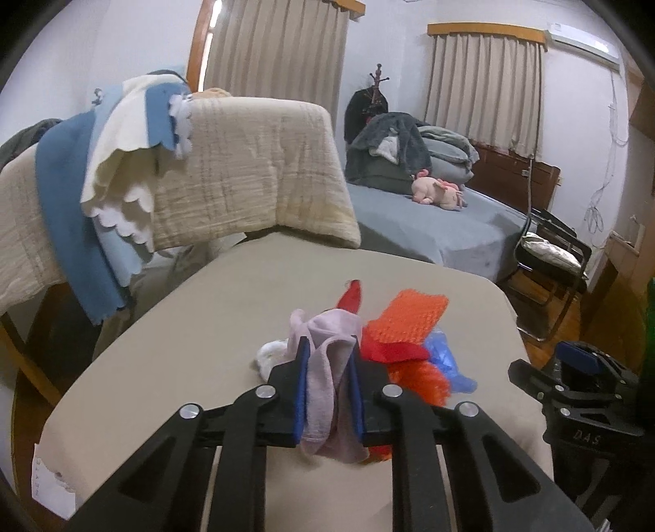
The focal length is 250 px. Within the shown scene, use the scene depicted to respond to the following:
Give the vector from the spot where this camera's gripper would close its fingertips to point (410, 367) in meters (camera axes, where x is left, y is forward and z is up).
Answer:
(-0.073, 0.074, -0.043)

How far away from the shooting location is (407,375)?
0.665 feet

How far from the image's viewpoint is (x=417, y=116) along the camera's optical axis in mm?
2448

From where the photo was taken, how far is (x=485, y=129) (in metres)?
1.86

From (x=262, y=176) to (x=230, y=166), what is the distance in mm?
69

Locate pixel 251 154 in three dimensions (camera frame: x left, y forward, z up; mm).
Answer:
(139, 402, 226)

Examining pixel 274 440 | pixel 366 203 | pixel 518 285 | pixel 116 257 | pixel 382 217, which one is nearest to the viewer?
pixel 274 440

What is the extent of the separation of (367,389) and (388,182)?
5.023 ft

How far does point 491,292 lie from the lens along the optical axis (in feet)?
1.45

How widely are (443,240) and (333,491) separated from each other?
0.79 meters

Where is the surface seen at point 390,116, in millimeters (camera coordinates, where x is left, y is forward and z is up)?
(-392, 1297, 1014)

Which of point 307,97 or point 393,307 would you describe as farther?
point 307,97

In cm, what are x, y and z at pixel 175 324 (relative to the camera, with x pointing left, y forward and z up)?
(20.4, 28.8, -6.1)

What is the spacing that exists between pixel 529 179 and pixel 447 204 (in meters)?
0.49

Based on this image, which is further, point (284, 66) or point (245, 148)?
point (284, 66)

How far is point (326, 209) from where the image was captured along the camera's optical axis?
0.49 meters

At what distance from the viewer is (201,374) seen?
0.768ft

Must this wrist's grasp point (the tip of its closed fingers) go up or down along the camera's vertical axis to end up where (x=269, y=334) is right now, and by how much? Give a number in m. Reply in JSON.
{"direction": "down", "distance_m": 0.034}

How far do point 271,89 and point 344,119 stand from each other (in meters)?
0.97

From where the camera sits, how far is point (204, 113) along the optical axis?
0.31 m

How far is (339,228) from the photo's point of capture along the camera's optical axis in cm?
49.9

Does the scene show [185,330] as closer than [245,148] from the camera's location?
Yes

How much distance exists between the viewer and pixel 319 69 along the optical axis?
6.306 feet

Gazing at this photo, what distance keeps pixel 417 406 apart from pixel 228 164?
449 millimetres

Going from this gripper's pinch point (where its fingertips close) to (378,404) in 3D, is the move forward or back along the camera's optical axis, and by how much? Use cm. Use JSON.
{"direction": "back", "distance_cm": 5.7}

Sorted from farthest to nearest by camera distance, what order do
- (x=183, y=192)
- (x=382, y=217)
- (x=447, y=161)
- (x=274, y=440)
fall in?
(x=447, y=161) > (x=382, y=217) > (x=183, y=192) > (x=274, y=440)

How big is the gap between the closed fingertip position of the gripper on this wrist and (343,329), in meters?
0.01
